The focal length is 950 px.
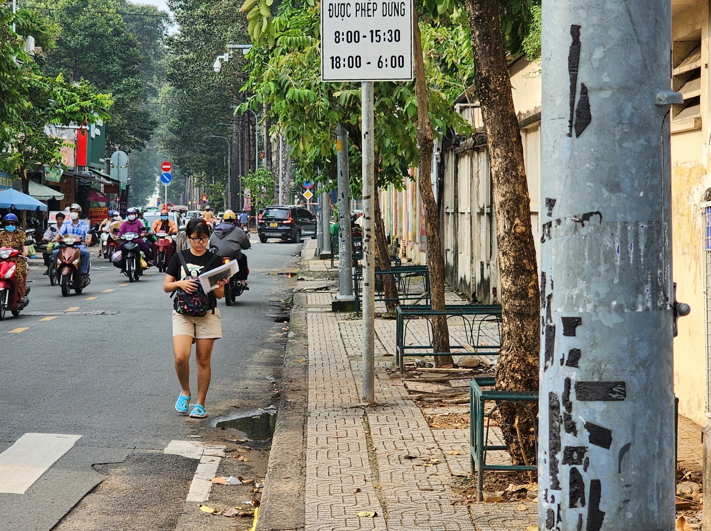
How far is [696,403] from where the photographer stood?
6707 mm

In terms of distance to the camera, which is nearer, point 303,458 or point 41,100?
point 303,458

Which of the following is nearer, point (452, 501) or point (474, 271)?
point (452, 501)

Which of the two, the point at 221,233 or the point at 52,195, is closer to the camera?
the point at 221,233

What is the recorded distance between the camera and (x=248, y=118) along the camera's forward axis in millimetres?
64250

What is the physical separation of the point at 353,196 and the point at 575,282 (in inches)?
788

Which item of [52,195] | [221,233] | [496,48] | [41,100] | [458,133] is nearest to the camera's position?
[496,48]

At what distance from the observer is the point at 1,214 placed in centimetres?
3391

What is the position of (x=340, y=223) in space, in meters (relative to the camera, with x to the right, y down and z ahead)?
(-0.24, -0.66, 14.78)

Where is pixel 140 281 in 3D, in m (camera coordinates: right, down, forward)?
(-4.89, 0.37, 21.58)

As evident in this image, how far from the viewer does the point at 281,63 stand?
13375mm

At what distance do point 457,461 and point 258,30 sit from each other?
3009 millimetres

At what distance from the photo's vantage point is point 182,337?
7.55 m

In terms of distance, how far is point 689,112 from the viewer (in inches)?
279

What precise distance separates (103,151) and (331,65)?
51.5 meters

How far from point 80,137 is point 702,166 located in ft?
157

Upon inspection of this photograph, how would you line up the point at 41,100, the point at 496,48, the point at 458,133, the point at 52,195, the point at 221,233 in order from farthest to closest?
the point at 52,195 > the point at 41,100 > the point at 221,233 > the point at 458,133 > the point at 496,48

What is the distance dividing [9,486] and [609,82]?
4.36 m

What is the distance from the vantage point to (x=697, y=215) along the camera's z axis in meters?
6.77

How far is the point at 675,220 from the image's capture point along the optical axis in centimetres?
721

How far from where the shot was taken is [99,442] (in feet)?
22.1

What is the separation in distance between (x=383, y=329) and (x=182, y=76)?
1792 inches

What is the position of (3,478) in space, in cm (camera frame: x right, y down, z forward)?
(-211, 128, 568)
